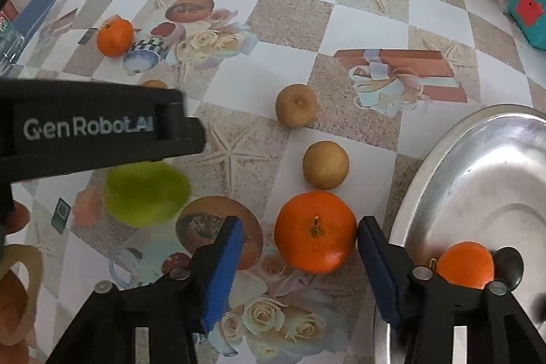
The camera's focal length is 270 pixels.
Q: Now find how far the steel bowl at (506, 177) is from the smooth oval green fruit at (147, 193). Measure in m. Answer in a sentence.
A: A straight line from the smooth oval green fruit at (147, 193) to the steel bowl at (506, 177) would be 0.234 m long.
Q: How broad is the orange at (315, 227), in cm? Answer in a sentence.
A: The orange at (315, 227) has a width of 3.7 cm.
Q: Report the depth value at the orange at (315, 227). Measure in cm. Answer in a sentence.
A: The z-distance from the camera to the orange at (315, 227) is 11.3 cm.
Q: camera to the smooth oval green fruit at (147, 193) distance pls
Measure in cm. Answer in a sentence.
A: The distance between the lens and the smooth oval green fruit at (147, 193) is 13.2 cm.
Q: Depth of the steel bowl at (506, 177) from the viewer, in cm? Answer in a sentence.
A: The steel bowl at (506, 177) appears at a camera distance of 14.8 cm.
